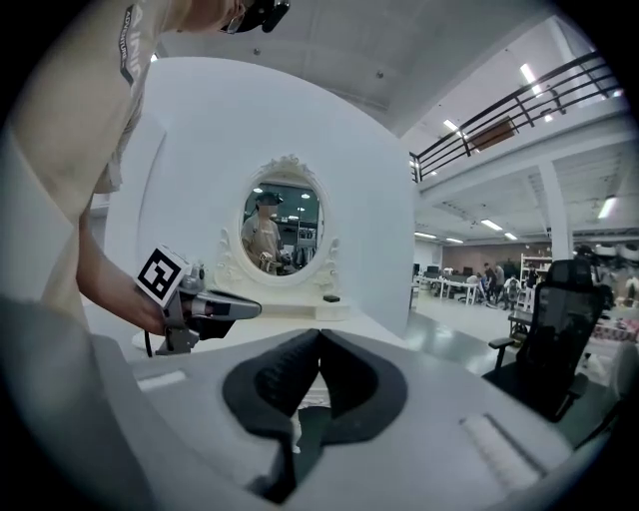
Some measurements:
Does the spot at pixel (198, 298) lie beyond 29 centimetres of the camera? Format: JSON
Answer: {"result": false}
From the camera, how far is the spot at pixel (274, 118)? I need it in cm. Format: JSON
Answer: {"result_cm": 75.2}
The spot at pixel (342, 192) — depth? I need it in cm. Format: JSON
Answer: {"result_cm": 85.7}
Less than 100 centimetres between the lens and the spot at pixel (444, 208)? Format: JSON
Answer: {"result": false}
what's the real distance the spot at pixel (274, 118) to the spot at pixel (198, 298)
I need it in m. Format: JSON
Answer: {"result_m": 1.102}
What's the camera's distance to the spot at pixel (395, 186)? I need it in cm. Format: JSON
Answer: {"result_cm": 96.3}
